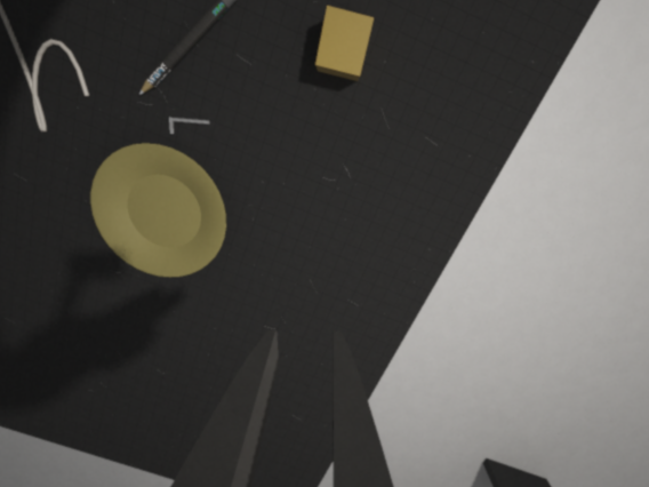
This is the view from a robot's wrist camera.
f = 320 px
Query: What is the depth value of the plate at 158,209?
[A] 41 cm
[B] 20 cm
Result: A
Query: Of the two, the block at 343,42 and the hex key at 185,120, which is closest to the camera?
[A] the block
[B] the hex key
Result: A
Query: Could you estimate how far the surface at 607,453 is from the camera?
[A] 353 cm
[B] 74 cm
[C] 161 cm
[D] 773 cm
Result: C
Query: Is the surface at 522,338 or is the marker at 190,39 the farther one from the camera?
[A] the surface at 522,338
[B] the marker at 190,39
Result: A
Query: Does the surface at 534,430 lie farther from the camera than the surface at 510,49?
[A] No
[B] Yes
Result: B
